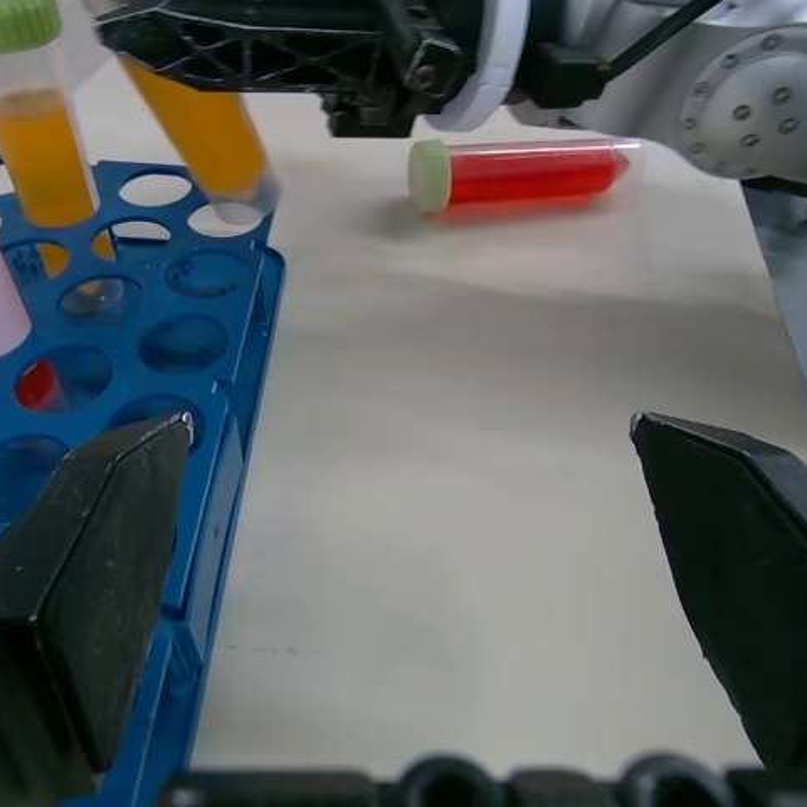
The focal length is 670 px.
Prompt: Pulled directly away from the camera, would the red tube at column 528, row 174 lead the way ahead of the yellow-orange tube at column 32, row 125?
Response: yes

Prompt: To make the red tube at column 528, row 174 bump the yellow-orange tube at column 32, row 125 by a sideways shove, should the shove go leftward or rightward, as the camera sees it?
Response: leftward

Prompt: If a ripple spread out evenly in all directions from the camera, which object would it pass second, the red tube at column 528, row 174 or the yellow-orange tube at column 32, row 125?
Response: the red tube

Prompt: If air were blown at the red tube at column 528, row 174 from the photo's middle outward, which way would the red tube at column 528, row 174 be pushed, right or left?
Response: right

